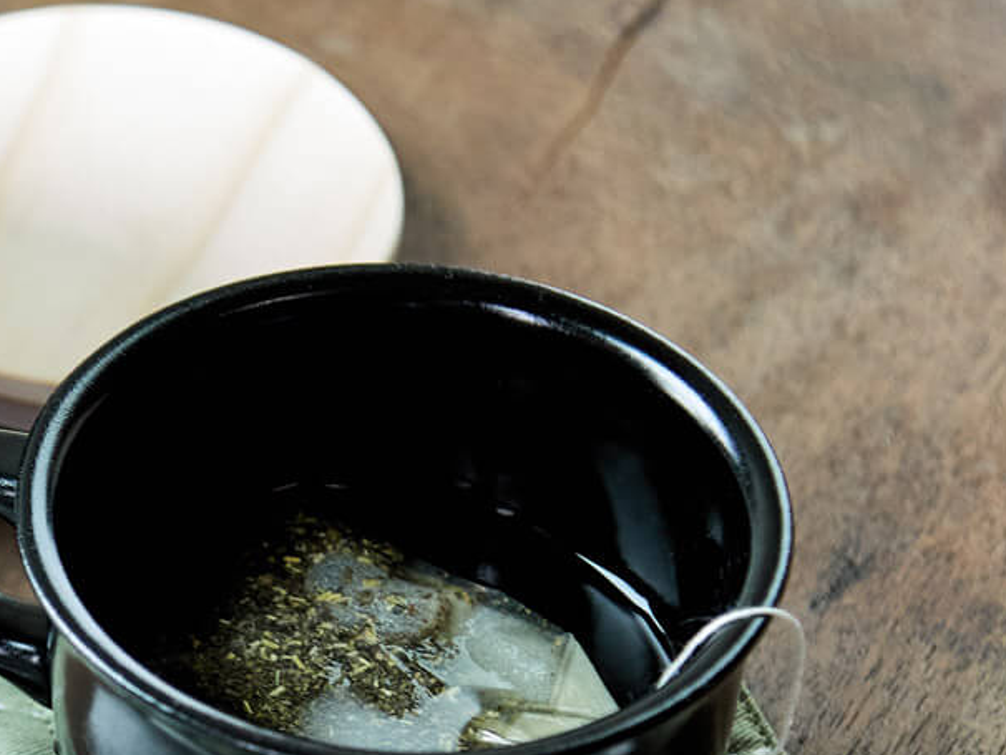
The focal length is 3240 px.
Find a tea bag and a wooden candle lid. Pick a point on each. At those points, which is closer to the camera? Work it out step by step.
Tea bag: pixel (389, 654), depth ≈ 44.5 cm
Wooden candle lid: pixel (80, 189), depth ≈ 54.3 cm
Compare the depths: 44.5 < 54.3
Answer: tea bag
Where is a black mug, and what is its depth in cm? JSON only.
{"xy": [454, 490], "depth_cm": 46.3}
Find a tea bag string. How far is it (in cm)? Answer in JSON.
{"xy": [789, 682], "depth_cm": 48.9}
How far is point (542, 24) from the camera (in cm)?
61.0
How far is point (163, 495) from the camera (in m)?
0.454
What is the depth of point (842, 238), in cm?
56.8
